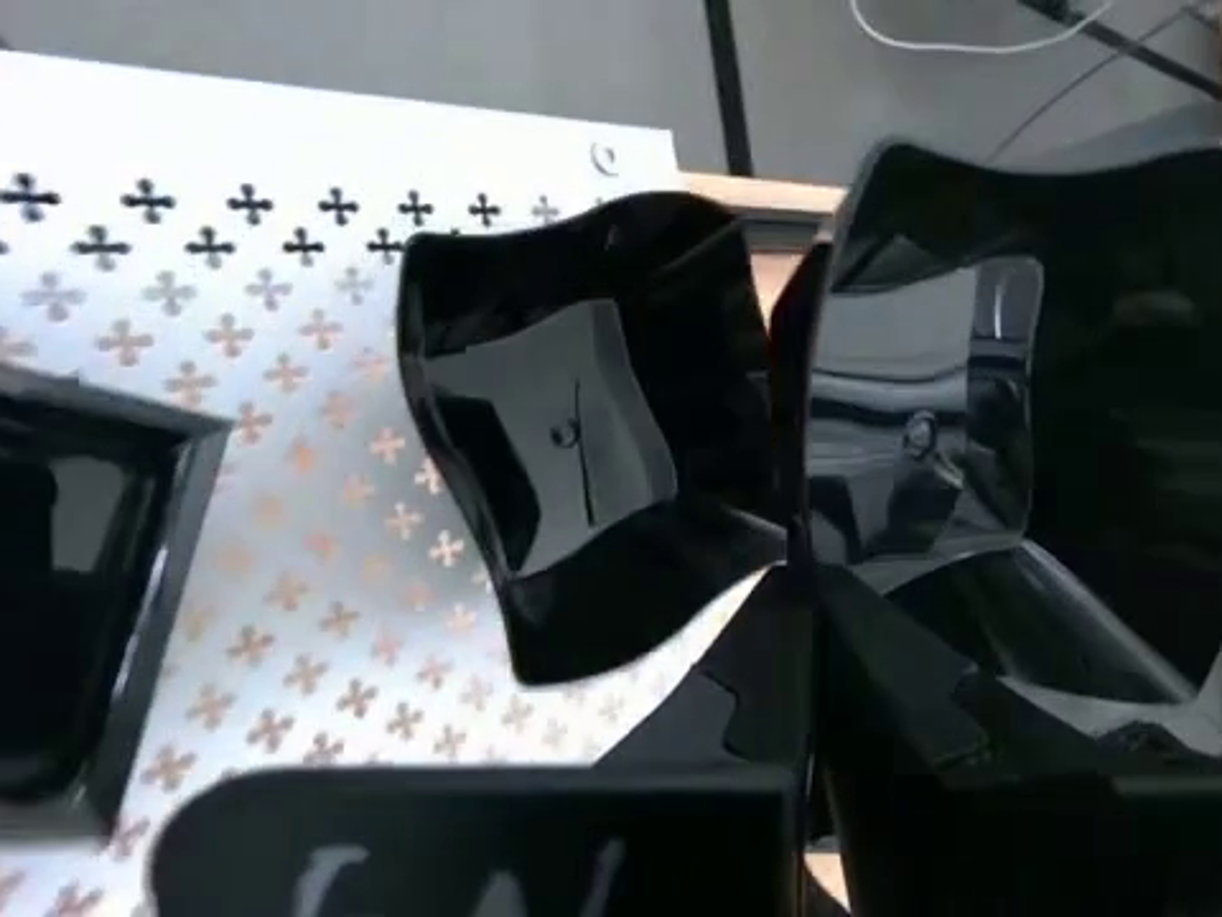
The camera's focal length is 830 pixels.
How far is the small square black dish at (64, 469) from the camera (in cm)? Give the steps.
Physical span ≈ 6.7 cm
Edges: (71, 380), (71, 834)
Span in pixels = 834 - 380 = 454 px
Distance = focal length * physical span / span in pixels = 830 * 6.7 / 454 = 12.2 cm
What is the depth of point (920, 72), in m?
1.934
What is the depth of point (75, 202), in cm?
13.4
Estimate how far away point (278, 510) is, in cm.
15.3
